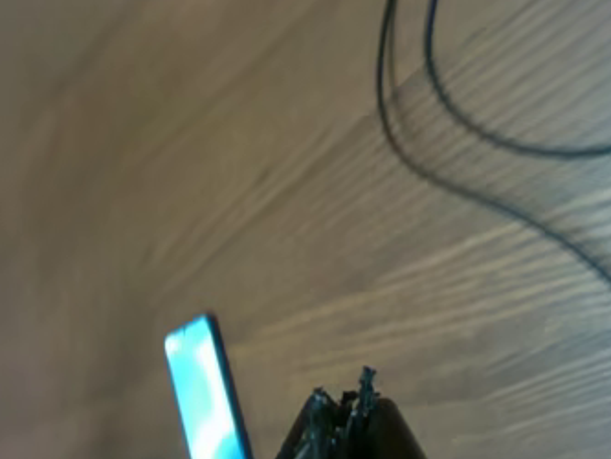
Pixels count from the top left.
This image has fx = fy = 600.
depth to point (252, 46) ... 50.9 cm
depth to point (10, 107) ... 77.7 cm
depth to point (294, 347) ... 46.9 cm
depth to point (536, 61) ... 33.3 cm
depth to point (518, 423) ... 34.1 cm
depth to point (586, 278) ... 31.3 cm
